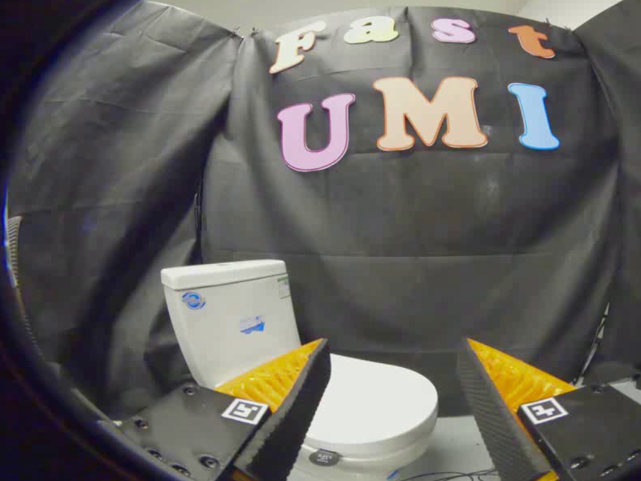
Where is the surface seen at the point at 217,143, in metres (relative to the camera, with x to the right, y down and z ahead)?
(-0.445, -0.430, 0.957)

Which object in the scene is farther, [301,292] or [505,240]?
[301,292]

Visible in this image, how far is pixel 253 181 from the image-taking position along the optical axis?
3.017 feet

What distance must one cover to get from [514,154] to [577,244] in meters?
0.403

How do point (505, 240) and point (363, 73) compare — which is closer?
point (505, 240)

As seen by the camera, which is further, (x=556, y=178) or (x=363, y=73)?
(x=363, y=73)

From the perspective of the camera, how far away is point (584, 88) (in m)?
0.451

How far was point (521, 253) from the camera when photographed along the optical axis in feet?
2.079

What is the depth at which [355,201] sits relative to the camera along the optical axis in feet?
2.609

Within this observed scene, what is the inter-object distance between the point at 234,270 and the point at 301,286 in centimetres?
29.1

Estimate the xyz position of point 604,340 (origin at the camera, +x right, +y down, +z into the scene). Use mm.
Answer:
(974, 447, 471)

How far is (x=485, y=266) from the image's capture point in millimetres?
676

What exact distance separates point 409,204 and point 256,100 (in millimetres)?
773

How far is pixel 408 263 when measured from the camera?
0.754m

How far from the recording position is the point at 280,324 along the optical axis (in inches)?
29.14

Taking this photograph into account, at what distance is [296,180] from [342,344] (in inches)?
25.30

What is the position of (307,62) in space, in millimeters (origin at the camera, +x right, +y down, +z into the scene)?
(-117, -763, 807)

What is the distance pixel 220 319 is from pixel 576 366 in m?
1.226

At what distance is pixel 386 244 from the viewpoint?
77.3 centimetres

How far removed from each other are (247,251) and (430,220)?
24.85 inches

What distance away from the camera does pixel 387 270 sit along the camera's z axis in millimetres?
776
